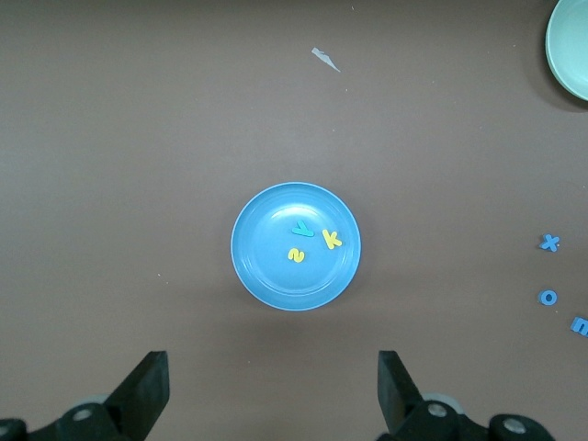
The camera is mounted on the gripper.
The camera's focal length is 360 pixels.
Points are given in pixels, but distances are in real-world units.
Any idea how far the spot at (97, 219) is from the spot at (471, 219)? A rough figure will do. -> 59cm
How far is the spot at (199, 112) to the spot at (473, 71)? A rough figure will do. -> 43cm
Measure how far the spot at (136, 342) and the spot at (482, 271) are from each other. A rough figure will do. -> 57cm
Say the depth of the spot at (97, 219). A rough figure will do. -> 56cm
What depth would a depth sensor at the camera report for the spot at (471, 219)? A rough figure will do. -> 56cm
From this vantage point, how far off is the spot at (199, 112)? A rough figure will do. -> 55cm
camera to the spot at (136, 342) distance pls
A rough figure will do. -> 57cm
